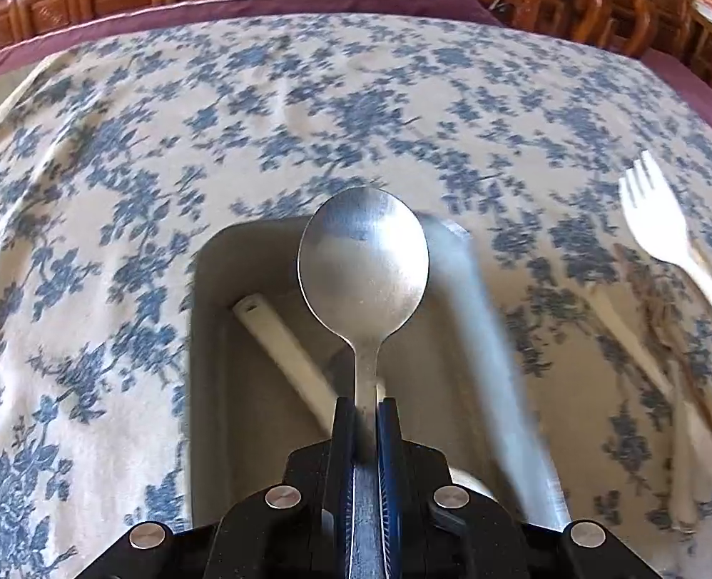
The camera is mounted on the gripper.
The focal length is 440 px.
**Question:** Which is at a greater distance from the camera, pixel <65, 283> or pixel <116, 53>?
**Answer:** pixel <116, 53>

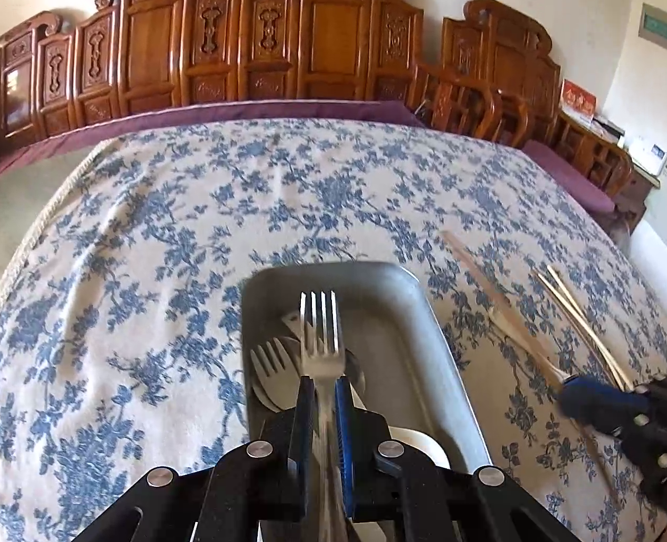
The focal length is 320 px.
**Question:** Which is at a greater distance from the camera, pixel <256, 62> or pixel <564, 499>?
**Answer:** pixel <256, 62>

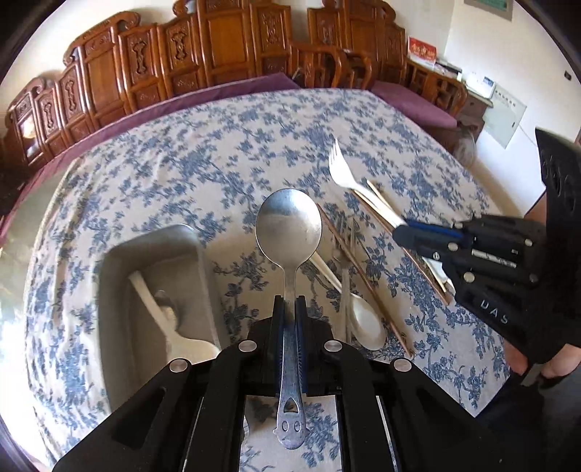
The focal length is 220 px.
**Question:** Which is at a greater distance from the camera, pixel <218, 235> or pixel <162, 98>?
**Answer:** pixel <162, 98>

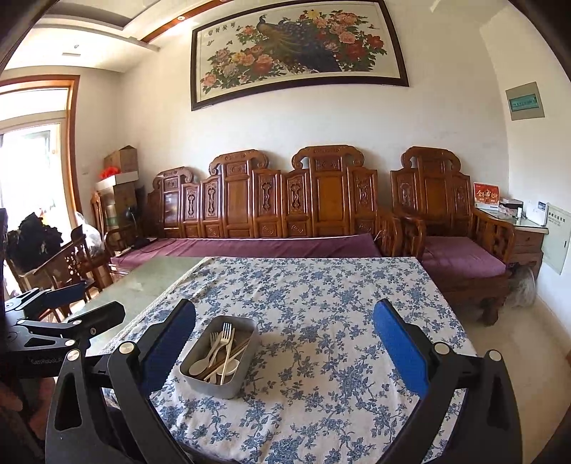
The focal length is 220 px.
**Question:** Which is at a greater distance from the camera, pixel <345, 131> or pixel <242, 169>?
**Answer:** pixel <242, 169>

